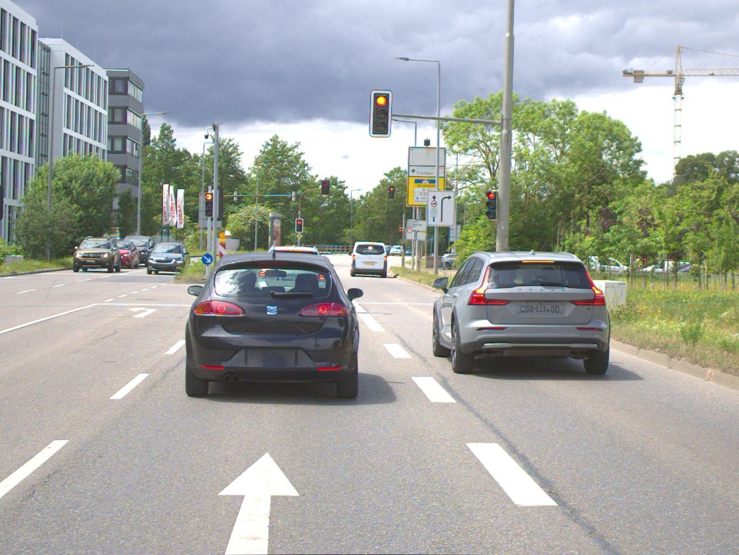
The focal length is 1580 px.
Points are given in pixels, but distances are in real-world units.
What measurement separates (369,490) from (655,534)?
6.91 ft

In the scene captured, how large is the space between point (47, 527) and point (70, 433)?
4.44 metres

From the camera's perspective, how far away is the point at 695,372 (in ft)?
64.4

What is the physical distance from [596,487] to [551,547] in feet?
6.83

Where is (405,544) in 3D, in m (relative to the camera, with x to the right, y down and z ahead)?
(0.19, 1.37, 8.23)

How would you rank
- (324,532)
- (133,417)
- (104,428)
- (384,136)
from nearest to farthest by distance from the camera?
(324,532) < (104,428) < (133,417) < (384,136)

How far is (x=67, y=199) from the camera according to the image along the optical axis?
79589 mm

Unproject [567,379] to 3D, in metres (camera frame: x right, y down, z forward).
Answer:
(2.30, 1.18, 18.43)

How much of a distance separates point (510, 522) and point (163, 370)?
419 inches

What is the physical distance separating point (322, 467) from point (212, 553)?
3167 mm

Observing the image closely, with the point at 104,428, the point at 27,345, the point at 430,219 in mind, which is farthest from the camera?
the point at 430,219

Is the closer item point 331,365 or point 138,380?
point 331,365

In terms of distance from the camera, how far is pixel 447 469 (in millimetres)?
10980

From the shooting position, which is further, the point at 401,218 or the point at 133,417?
the point at 401,218

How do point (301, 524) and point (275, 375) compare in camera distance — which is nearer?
point (301, 524)

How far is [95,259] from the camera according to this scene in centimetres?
7192

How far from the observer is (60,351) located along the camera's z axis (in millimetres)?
21699

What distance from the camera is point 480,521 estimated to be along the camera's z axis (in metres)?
8.93

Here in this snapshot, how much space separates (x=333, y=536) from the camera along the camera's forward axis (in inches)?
333

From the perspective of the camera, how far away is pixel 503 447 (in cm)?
1215

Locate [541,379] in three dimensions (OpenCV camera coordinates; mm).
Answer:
(2006, 1191, 18564)

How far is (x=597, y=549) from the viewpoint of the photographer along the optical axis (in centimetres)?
812

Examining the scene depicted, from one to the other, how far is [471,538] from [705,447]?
4.43 meters
